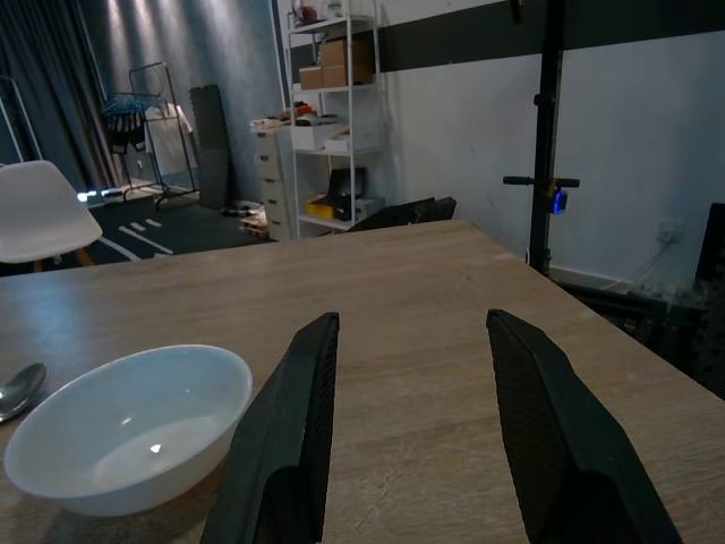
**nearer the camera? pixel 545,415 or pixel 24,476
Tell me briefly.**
Going with pixel 545,415.

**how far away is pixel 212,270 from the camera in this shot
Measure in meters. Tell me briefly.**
Estimated at 0.683 meters.

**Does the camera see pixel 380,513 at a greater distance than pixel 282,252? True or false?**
false

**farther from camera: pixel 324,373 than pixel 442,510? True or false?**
false

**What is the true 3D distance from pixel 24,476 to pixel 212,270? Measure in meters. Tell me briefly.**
Somewhere around 0.446 meters.

